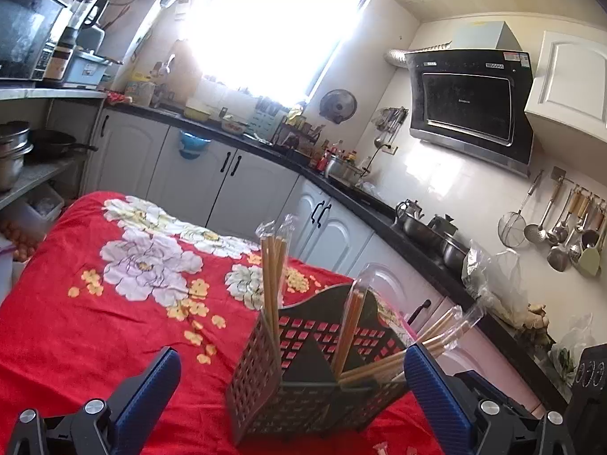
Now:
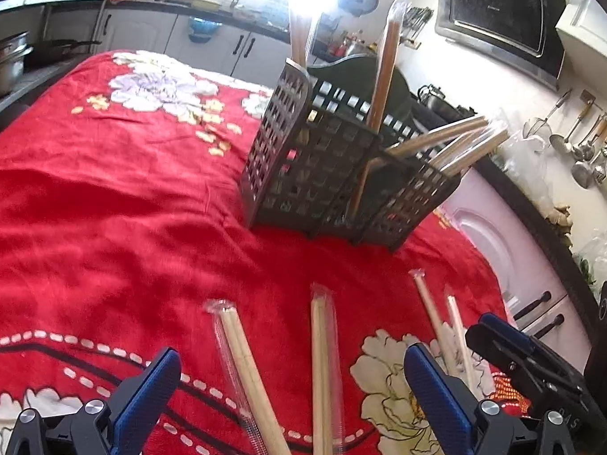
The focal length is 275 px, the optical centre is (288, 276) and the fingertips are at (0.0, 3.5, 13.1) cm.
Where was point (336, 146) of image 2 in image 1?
[303, 398]
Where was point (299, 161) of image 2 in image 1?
[274, 410]
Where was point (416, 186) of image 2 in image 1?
[376, 396]
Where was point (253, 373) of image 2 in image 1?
out of view
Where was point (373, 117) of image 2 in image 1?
[337, 362]
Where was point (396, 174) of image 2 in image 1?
[356, 398]
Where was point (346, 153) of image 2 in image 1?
[312, 399]
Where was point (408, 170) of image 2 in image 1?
[367, 393]
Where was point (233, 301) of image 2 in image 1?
out of view
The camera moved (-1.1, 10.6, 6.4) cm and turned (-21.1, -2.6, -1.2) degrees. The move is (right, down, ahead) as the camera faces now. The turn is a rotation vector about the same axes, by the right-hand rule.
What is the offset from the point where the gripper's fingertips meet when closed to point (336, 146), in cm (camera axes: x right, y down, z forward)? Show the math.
Match in image 1: (303, 398)
Lens distortion: too large to triangulate
Estimated depth: about 16.7 cm
Right of the camera: about 3.2 cm
Down from the camera: about -8.7 cm
From the fingertips = (right, down, depth) - fingertips = (3.2, -8.7, 16.7) - (0.0, 3.5, 13.1) = (3.2, -12.2, 3.6) cm
Between the fingers? no
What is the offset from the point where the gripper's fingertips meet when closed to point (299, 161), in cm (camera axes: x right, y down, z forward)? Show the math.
Match in image 1: (274, 410)
Lens distortion: too large to triangulate
Estimated depth: about 17.2 cm
Right of the camera: about 0.8 cm
Down from the camera: about -7.7 cm
From the fingertips = (right, down, depth) - fingertips = (0.8, -7.7, 17.2) - (0.0, 3.5, 13.1) = (0.8, -11.2, 4.1) cm
Between the fingers? no
